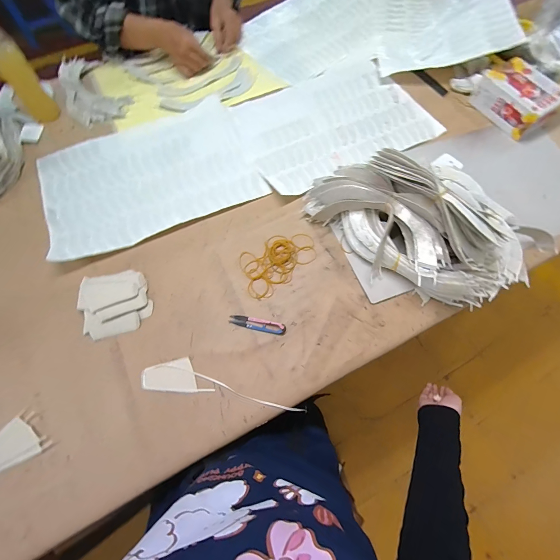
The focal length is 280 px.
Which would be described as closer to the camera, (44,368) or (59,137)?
(44,368)

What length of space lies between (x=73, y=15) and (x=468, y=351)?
161.2cm

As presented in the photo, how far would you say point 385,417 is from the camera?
3.581 feet

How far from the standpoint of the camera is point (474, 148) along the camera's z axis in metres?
0.635

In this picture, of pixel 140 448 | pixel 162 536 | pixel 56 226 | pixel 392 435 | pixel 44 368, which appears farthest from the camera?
pixel 392 435

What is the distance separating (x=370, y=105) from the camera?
2.253 feet

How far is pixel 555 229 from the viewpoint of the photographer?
0.572m

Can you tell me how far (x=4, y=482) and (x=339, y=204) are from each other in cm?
68.0

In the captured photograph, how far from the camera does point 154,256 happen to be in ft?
1.777

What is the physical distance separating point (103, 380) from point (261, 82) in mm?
748

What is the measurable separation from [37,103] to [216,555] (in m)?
0.841

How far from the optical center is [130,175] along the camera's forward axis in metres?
0.601

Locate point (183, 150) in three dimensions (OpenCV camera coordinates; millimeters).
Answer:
(-212, -282, 617)

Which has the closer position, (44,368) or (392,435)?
(44,368)

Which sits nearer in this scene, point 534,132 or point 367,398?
point 534,132

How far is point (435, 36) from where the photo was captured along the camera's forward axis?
712 millimetres

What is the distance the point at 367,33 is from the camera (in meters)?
0.780

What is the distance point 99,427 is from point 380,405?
99.7 cm

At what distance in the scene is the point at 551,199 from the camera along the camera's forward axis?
0.586m

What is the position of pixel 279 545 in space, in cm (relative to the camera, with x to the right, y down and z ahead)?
(0.0, 19.8, 21.0)

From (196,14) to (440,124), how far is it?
0.728 metres

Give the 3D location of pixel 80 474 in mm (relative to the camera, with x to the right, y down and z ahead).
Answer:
(-288, 281, 409)

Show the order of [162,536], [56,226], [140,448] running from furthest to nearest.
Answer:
[56,226], [140,448], [162,536]
